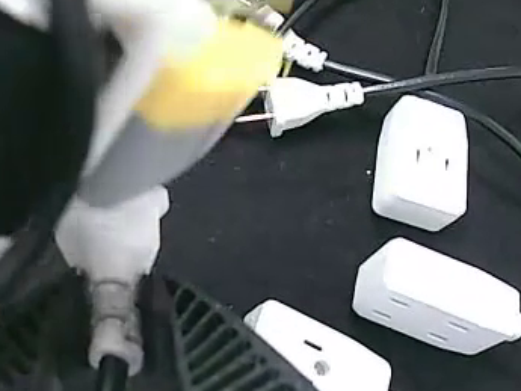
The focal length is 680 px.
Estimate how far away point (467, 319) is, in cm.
22.6
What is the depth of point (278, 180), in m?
0.265
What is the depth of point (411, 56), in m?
0.305
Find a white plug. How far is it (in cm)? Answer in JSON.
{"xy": [413, 290], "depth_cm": 22.6}
